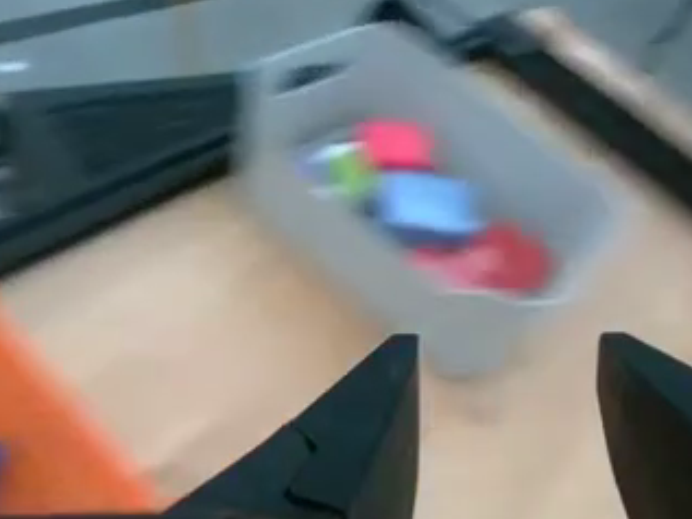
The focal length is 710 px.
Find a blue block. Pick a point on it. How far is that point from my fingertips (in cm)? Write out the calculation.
Where the fingertips would meet: pixel (505, 358), depth ≈ 11.0 cm
Blue block: pixel (426, 208), depth ≈ 41.5 cm
Forward = object depth - fingertip depth = 41.5 - 11.0 = 30.5 cm
Right of the fingertips ≈ -1.8 cm
Down from the fingertips ≈ -3.4 cm
Distance = √(forward² + right² + down²) = √(30.5² + (-1.8)² + (-3.4)²) = 30.7 cm
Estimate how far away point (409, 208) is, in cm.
41.1
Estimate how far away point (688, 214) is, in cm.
57.7
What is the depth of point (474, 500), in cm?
33.1
